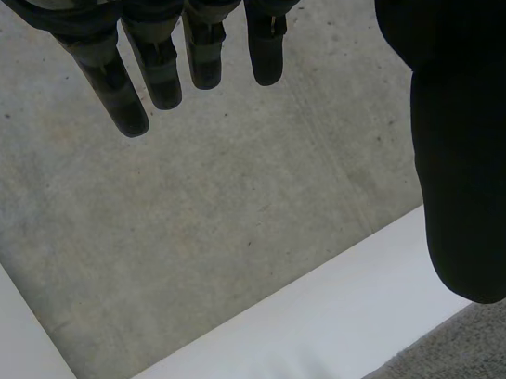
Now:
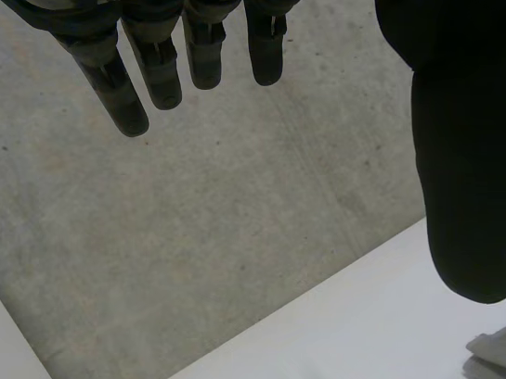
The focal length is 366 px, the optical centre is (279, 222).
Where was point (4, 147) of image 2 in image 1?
[6, 115]
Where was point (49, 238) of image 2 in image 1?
[54, 210]
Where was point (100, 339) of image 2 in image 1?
[106, 312]
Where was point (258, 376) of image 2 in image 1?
[265, 350]
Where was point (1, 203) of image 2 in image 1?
[4, 173]
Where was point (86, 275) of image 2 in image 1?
[91, 248]
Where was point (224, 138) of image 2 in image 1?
[232, 110]
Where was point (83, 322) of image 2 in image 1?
[88, 295]
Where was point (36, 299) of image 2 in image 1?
[41, 271]
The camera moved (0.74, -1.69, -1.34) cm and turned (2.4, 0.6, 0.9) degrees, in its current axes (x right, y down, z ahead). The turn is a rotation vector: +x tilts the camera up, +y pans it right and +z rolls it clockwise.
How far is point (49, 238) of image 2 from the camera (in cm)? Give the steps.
In image 1: (54, 210)
Lens distortion: small
Corrected for the turn = (54, 210) rotated by (-2.4, -0.6, -0.9) degrees = (49, 229)
Shift in y = 229 - 238 = -9 px, too small to triangulate
Estimated depth ≈ 60.0 cm
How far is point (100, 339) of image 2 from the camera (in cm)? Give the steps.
In image 1: (106, 312)
Lens distortion: small
Corrected for the turn = (106, 312) rotated by (-2.4, -0.6, -0.9) degrees = (101, 332)
Shift in y = 332 - 339 = -7 px, too small to triangulate
Estimated depth ≈ 61.4 cm
